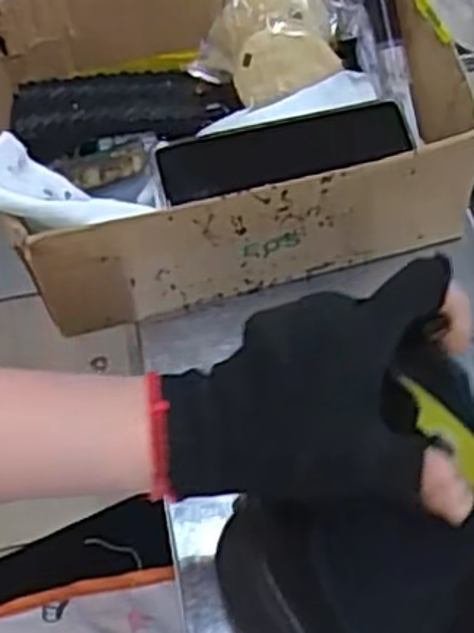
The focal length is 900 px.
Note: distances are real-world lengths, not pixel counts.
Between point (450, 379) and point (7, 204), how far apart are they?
0.242 meters

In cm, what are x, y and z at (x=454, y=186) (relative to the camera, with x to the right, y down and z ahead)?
(12.9, -7.7, 52.0)

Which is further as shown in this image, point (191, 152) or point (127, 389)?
point (191, 152)

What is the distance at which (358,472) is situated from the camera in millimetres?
332

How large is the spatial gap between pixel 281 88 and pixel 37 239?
0.694 feet

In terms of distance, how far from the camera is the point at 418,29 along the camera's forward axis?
22.00 inches

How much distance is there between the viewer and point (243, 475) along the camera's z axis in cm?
35.5

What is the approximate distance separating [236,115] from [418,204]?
130 mm

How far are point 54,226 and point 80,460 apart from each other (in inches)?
6.22

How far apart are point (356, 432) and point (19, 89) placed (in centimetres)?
38.4

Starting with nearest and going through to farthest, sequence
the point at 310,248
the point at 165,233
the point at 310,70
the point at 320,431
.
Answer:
the point at 320,431, the point at 165,233, the point at 310,248, the point at 310,70

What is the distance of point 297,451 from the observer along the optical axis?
34.7cm

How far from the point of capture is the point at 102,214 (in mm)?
472

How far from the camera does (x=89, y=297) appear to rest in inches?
20.28

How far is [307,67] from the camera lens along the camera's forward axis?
58.7cm

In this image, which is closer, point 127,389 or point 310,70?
point 127,389

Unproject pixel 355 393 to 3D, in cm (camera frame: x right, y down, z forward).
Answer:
(4.6, 2.9, 34.3)

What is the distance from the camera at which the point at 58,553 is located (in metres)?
0.552

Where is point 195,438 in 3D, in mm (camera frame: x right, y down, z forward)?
(-16, 49, 367)

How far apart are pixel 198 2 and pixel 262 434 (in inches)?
13.72

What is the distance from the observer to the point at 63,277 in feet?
1.630

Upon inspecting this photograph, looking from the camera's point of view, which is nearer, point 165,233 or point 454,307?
point 454,307

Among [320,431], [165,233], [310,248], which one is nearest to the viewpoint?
[320,431]
